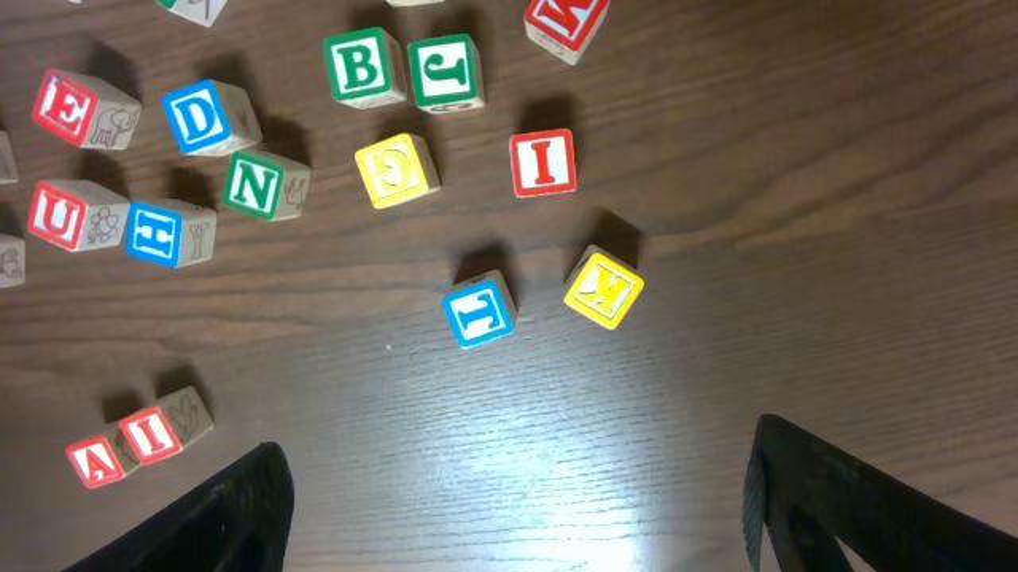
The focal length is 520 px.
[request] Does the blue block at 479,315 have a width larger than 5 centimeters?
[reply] No.
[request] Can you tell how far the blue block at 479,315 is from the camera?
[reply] 26.7 centimeters.
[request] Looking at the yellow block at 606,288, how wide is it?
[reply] 3.2 centimeters or so.
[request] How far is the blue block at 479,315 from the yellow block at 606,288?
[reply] Approximately 6.6 centimeters.
